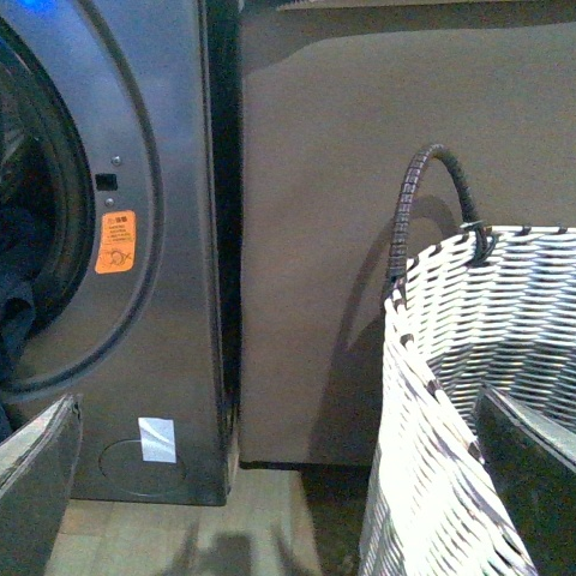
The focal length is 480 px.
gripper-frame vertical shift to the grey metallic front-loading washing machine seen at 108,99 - up 15 mm
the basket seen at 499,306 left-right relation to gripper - right
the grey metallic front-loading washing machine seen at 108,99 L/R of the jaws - left
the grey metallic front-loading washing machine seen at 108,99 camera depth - 376 mm
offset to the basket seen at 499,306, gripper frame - right 245 mm, then down 162 mm, then forward 303 mm
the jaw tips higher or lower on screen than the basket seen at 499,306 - lower
